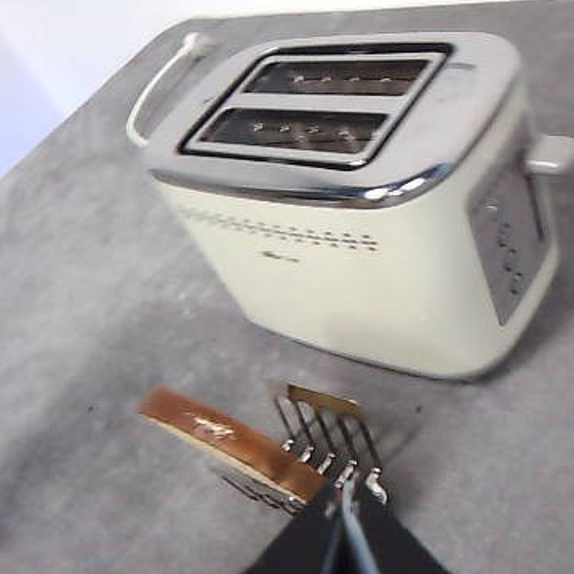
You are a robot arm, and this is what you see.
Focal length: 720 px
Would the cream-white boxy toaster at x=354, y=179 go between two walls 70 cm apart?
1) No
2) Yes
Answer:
2
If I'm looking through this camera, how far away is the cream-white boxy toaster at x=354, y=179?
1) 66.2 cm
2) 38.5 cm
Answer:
2
